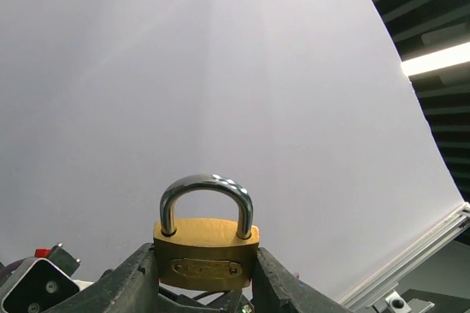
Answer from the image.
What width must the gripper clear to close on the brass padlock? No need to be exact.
approx. 37 millimeters

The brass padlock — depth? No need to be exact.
approx. 126 millimeters

